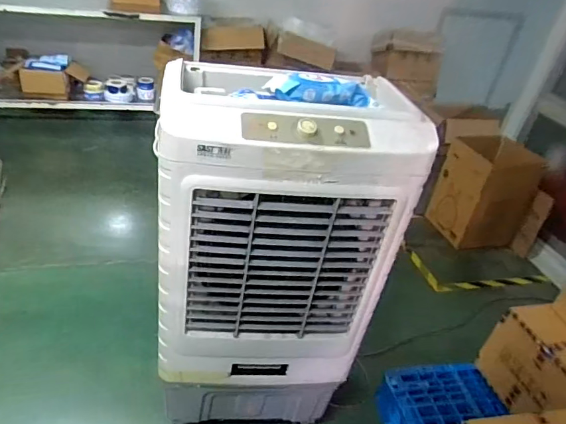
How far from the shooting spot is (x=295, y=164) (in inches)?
37.33

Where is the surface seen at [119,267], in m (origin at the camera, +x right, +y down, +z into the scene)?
(-0.742, 0.249, 2.000)

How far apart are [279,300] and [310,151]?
406 millimetres

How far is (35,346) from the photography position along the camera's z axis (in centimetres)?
169.9

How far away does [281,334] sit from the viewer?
124.4 cm

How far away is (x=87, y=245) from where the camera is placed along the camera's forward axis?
244.7 cm

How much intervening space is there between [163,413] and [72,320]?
2.121 ft

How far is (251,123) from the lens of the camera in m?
0.946

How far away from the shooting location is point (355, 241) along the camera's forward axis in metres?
1.155

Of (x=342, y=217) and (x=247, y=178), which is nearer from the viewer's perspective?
(x=247, y=178)

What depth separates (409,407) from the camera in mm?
1590

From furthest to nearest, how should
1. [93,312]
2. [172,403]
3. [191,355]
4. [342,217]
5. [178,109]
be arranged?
[93,312]
[172,403]
[191,355]
[342,217]
[178,109]

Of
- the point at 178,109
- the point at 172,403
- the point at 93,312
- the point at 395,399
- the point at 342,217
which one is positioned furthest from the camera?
the point at 93,312

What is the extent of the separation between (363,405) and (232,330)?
0.863 metres

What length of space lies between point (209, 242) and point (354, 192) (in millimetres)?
345

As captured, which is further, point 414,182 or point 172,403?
point 172,403

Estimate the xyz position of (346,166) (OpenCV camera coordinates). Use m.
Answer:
(0.125, -0.091, 0.978)

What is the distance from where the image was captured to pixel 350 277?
120.8 centimetres

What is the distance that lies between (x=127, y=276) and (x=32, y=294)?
40.9 centimetres

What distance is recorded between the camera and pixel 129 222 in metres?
2.526

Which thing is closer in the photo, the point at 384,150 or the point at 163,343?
the point at 384,150

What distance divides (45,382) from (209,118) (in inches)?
49.75

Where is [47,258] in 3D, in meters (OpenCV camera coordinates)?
(-1.247, 0.244, 2.306)
